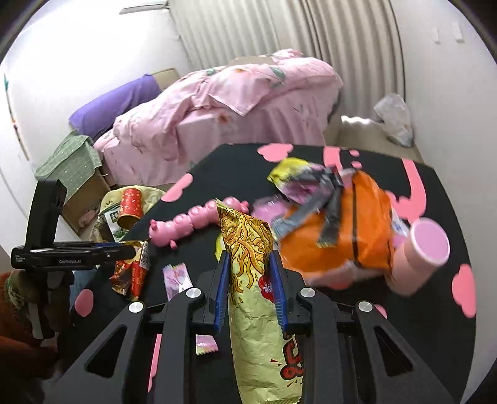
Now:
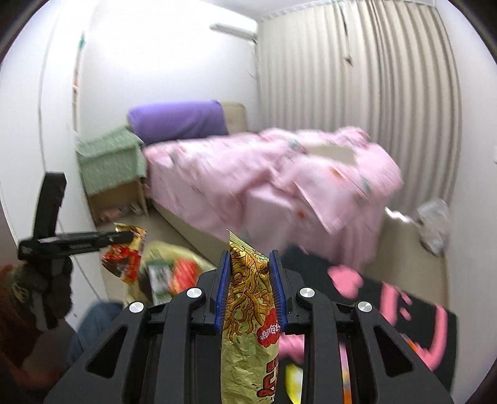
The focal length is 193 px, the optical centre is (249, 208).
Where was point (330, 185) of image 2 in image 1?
[235, 80]
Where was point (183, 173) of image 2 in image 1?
[125, 139]
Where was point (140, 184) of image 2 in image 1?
[101, 176]
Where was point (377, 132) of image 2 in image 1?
[311, 49]
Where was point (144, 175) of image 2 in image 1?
[100, 164]
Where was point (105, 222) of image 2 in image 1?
[84, 228]
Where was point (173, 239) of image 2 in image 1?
hidden
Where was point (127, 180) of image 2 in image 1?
[87, 178]
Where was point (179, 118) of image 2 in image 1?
[116, 103]
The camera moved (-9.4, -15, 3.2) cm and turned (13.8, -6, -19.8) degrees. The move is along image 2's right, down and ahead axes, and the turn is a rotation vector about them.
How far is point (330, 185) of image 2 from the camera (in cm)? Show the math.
In image 1: (235, 80)
Lens distortion: too large to triangulate
Estimated depth ≈ 44.5 cm
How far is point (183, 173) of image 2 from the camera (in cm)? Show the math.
In image 1: (125, 139)
Lens distortion: too large to triangulate
Estimated depth ≈ 88.0 cm
